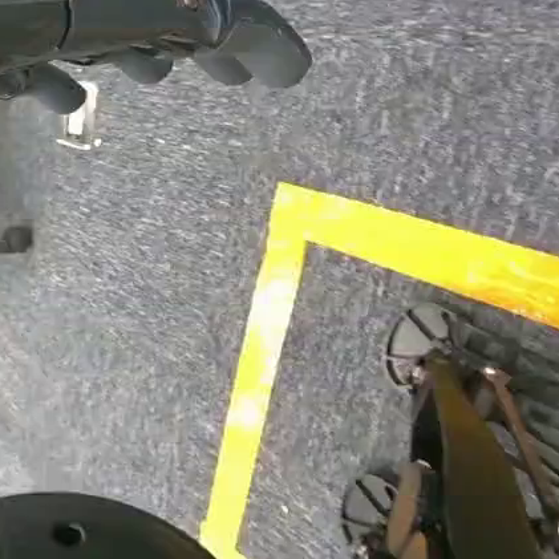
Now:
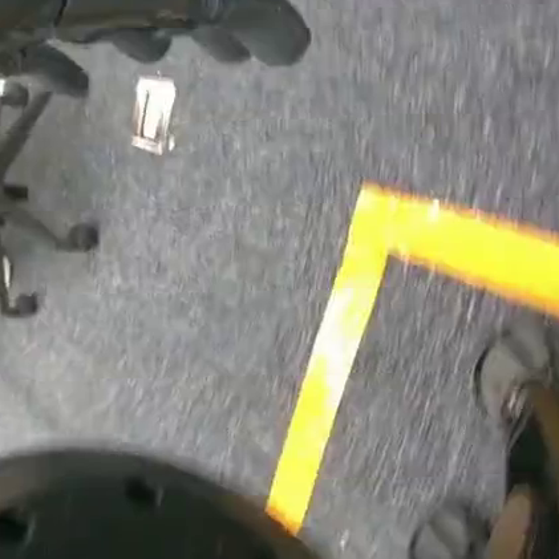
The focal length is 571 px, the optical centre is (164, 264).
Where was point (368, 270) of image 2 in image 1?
[290, 257]
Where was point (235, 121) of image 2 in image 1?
[157, 118]
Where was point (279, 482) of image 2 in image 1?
[224, 459]
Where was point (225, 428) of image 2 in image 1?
[170, 413]
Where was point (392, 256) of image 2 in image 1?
[310, 243]
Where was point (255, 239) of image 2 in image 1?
[185, 232]
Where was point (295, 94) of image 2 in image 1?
[211, 91]
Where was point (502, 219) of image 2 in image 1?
[402, 206]
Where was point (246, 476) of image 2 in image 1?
[193, 456]
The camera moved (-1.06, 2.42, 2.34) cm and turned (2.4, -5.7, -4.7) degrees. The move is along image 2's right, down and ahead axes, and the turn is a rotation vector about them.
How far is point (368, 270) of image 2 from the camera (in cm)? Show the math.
Match in image 1: (290, 257)
Lens distortion: small
Without the rotation = (290, 257) rotated by (-2.4, 5.7, 4.7) degrees = (350, 294)
Shift in y = 294 - 270 = 24 px
Pixels from centre = 294 - 264 = 30 px
Depth = (focal length * move down - pixels from centre * move ahead) / shift = (571 * 2.42 - 30 * 2.34) / 24 = (1381.82 - 70.2) / 24 = 1311.62 / 24 = 54.7 cm
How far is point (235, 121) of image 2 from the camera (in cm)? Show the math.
Match in image 1: (157, 118)
Lens distortion: small
Without the rotation = (157, 118) rotated by (-2.4, 5.7, 4.7) degrees = (225, 145)
Shift in y = 145 - 121 = 24 px
Pixels from centre = 145 - 264 = -119 px
Depth = (focal length * move down - pixels from centre * move ahead) / shift = (571 * 2.42 - (-119) * 2.34) / 24 = (1381.82 - (-278.46)) / 24 = 1660.28 / 24 = 69.2 cm
